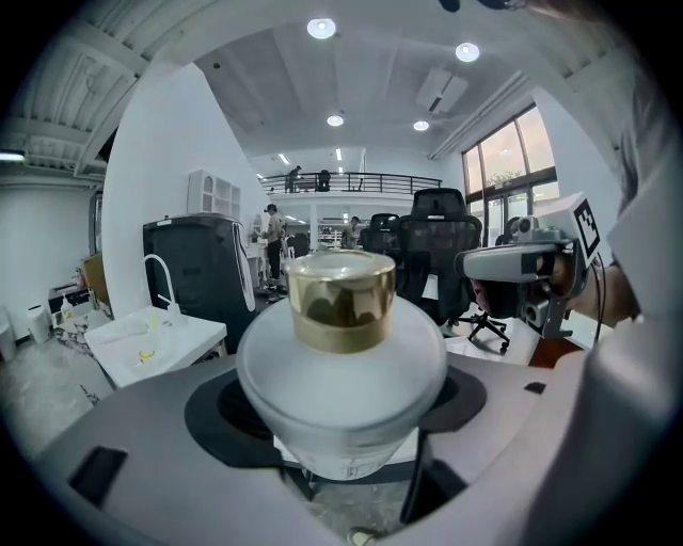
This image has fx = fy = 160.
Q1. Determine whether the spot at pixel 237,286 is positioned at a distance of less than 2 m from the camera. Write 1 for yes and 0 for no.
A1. 1

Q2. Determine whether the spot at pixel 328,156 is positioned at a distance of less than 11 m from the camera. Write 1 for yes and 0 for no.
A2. 1

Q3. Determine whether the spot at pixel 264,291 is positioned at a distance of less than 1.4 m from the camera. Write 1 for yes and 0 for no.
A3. 0

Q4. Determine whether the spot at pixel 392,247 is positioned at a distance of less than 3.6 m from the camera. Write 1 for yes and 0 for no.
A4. 1

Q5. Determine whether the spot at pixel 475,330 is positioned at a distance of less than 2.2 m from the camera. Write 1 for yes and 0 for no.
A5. 1

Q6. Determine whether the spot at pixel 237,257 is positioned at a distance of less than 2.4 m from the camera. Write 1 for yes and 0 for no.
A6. 1

